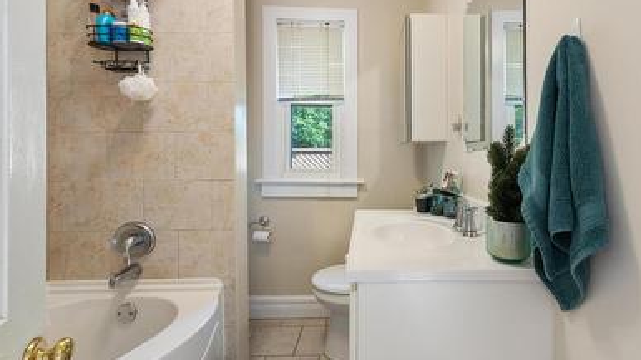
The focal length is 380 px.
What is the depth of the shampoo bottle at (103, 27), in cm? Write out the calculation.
Endpoints: (106, 10), (101, 43)
Real size ≈ 14.0 cm
Size in pixels = sqrt((106 - 101)^2 + (43 - 10)^2) = 33 px
Depth = focal length * real size / size in pixels = 380 * 14.0 / 33 = 161.2 cm
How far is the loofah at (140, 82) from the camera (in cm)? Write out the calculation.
Endpoints: (128, 75), (149, 100)
Real size ≈ 14.2 cm
Size in pixels = sqrt((149 - 128)^2 + (100 - 75)^2) = 33 px
Depth = focal length * real size / size in pixels = 380 * 14.2 / 33 = 163.5 cm
